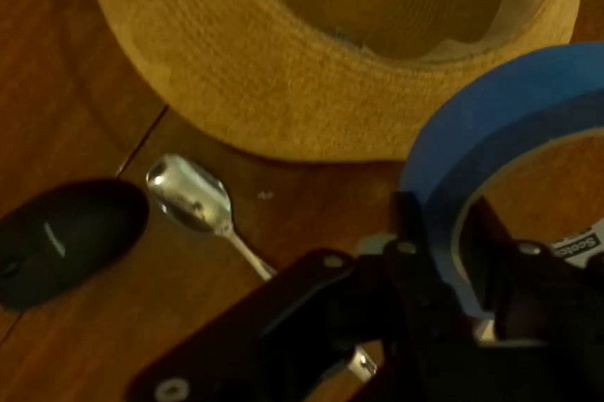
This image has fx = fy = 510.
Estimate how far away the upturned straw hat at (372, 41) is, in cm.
28.6
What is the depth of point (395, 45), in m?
0.378
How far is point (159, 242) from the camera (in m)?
0.356
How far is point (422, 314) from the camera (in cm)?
9.5
